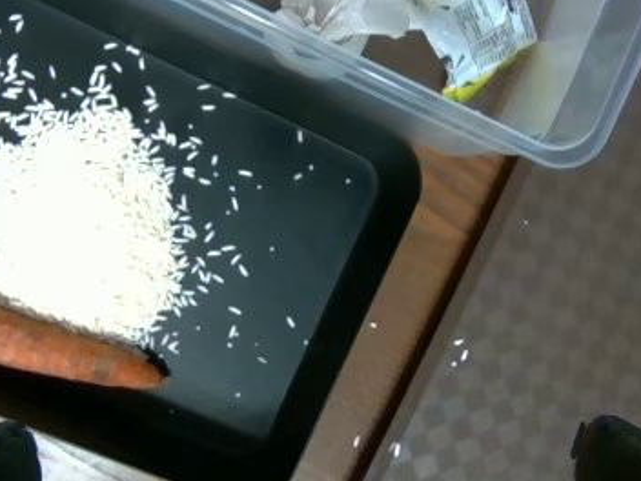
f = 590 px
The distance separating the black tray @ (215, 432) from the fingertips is 22.3 centimeters.
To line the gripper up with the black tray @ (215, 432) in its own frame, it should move 4.4 centimeters left and 15.0 centimeters down.
